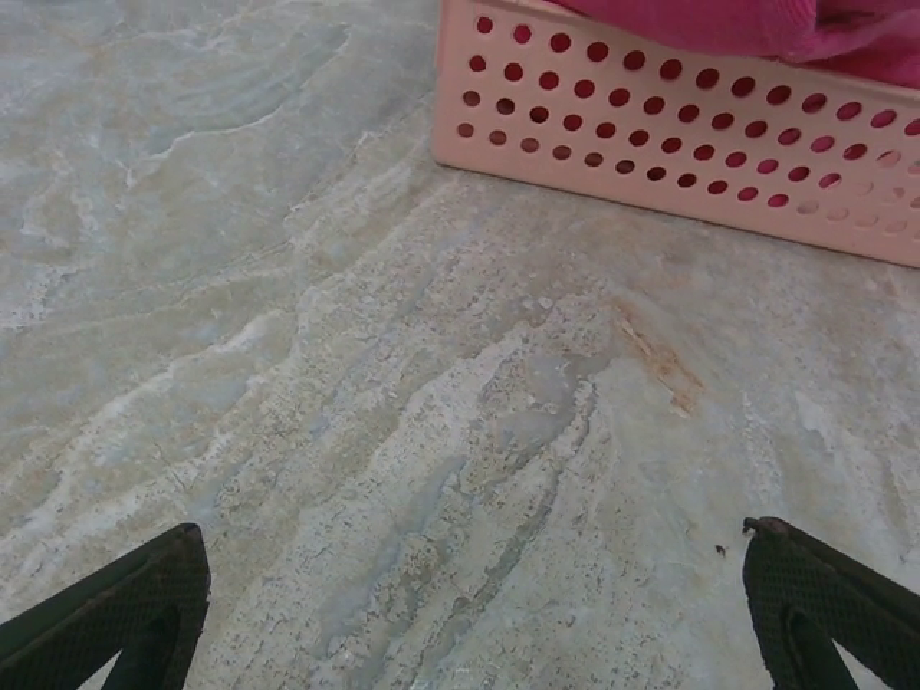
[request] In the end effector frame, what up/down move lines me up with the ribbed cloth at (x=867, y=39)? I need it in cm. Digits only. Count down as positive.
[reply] -8.5
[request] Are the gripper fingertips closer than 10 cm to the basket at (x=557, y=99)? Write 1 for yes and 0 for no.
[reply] 0
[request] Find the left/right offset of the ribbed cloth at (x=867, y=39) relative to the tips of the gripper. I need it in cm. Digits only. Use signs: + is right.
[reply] 14.4
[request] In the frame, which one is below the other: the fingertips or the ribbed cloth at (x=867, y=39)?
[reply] the fingertips
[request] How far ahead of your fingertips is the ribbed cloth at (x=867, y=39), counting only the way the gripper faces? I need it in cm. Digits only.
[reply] 16.2
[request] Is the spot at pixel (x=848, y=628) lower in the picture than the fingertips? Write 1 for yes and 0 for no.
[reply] 1
